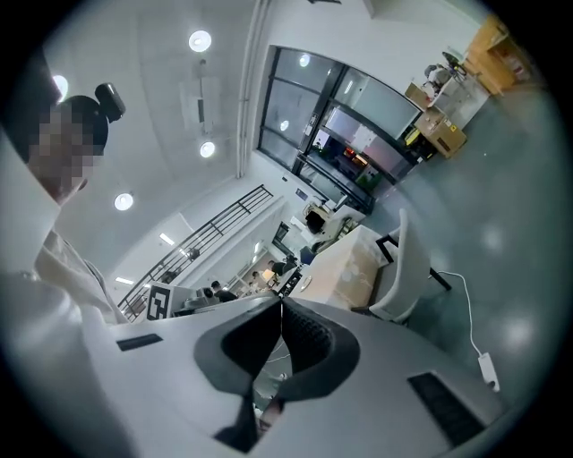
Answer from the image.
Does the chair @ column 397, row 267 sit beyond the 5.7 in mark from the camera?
yes
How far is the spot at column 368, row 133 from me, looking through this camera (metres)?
about 2.419 m
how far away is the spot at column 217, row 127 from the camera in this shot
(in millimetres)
about 3743 mm
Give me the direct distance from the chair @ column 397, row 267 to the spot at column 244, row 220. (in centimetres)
about 415.9 cm
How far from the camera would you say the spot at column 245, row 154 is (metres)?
about 4.793 m
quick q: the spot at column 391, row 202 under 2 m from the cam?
no
